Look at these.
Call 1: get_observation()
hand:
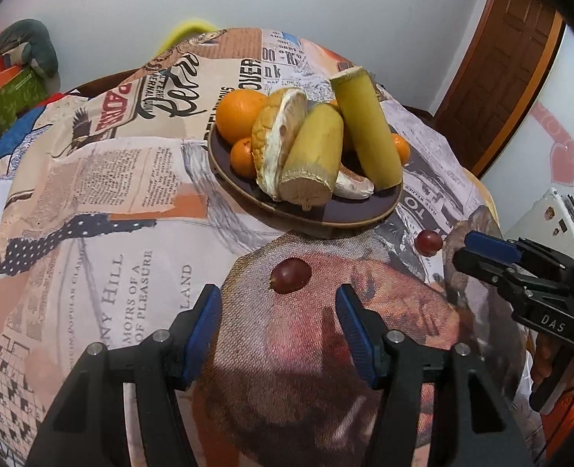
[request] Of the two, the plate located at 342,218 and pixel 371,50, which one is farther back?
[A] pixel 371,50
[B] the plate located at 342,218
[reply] A
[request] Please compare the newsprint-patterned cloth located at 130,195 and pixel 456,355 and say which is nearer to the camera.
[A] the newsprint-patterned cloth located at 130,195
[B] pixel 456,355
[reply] B
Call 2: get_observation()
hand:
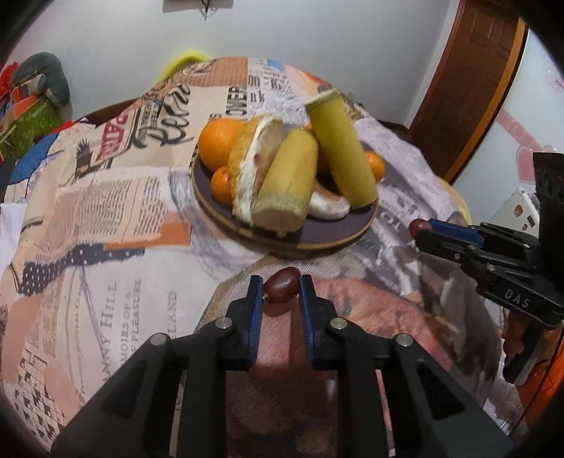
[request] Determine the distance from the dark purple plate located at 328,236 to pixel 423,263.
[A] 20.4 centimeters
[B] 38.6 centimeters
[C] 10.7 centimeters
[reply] C
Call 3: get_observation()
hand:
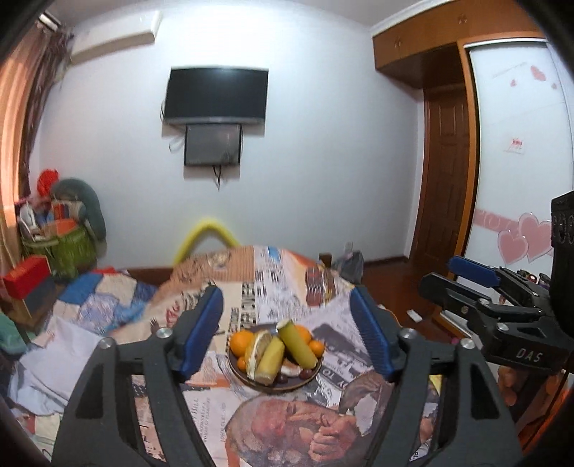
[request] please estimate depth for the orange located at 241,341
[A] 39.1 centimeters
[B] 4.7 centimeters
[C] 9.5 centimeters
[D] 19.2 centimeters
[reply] A
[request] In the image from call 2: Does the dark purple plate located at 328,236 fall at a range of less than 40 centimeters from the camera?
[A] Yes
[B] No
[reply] A
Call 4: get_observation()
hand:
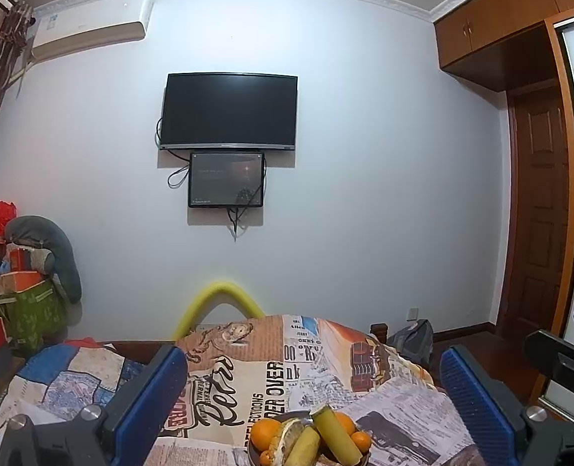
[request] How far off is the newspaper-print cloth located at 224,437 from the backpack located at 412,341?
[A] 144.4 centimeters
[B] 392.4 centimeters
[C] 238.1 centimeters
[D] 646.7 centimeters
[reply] A
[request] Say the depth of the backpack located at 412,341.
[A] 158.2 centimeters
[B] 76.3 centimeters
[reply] A
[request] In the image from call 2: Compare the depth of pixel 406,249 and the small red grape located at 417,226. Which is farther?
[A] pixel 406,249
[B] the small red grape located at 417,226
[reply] A
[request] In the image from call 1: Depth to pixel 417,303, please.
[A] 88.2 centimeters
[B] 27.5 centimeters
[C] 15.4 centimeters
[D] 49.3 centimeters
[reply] C
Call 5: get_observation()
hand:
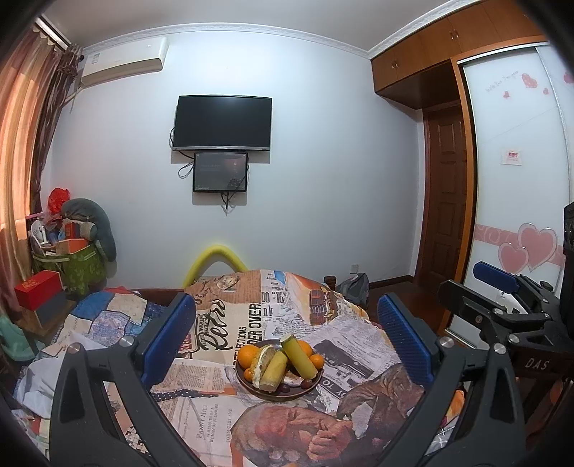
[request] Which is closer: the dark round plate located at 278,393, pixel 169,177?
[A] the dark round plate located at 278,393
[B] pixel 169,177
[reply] A
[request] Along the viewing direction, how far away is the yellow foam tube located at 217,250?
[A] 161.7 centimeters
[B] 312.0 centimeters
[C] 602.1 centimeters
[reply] A
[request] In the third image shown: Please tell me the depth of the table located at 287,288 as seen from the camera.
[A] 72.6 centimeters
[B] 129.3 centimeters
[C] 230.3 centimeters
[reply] A
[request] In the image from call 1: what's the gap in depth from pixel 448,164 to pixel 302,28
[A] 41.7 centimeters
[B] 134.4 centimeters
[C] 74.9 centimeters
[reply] C
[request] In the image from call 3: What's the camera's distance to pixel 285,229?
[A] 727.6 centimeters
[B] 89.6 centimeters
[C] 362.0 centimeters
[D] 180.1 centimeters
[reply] D
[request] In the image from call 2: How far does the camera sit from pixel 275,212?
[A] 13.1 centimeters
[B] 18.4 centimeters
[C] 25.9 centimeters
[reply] A
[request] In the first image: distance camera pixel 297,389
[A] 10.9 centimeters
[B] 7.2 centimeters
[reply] A
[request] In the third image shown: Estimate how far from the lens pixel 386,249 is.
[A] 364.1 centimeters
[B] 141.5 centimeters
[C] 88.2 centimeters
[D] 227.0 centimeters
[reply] D
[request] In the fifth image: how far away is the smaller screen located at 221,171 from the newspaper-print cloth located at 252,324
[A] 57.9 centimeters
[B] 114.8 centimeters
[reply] B
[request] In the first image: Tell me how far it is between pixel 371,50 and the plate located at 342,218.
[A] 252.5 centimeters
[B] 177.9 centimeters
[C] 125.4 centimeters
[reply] B
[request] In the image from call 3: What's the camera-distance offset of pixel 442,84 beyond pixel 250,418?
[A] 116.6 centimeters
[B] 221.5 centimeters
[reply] A
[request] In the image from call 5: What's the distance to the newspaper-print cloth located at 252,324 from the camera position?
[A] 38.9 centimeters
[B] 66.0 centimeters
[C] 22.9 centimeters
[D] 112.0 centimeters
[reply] B
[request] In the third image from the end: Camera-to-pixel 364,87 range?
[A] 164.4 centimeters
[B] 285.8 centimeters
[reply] A
